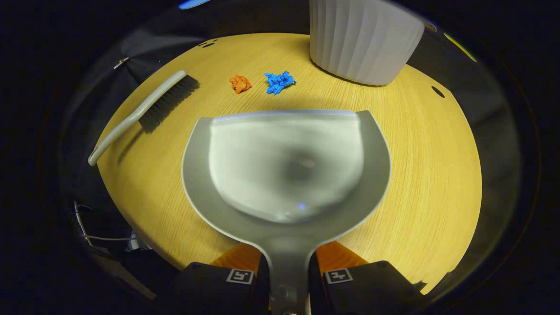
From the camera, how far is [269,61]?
267 millimetres

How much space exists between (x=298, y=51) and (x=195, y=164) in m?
0.353

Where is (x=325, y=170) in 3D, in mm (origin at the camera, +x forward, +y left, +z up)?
(162, -49, -16)

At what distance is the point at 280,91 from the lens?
22.1cm

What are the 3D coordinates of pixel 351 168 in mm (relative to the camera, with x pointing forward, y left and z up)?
(158, -79, -13)

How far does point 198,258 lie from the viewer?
0.129 metres

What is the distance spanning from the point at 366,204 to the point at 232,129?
0.176 m

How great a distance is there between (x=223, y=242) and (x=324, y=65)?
0.337m

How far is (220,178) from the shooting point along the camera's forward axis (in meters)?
0.170

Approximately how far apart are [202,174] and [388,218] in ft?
0.729

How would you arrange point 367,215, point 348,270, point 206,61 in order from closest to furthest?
1. point 348,270
2. point 367,215
3. point 206,61

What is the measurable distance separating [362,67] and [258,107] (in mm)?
180

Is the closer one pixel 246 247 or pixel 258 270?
pixel 258 270

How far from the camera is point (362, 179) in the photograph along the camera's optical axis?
5.80 inches

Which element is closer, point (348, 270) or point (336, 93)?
point (348, 270)

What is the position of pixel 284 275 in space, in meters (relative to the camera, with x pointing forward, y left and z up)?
(0.073, -0.001, -0.087)

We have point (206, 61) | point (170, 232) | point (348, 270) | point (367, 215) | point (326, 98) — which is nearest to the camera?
point (348, 270)

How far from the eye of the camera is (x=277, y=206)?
15.4 centimetres

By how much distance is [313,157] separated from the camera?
0.168 meters

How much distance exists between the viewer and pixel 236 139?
18.1cm

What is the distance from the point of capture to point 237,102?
0.717ft

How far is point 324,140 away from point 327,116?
3.4 cm

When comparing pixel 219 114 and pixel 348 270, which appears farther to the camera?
pixel 219 114
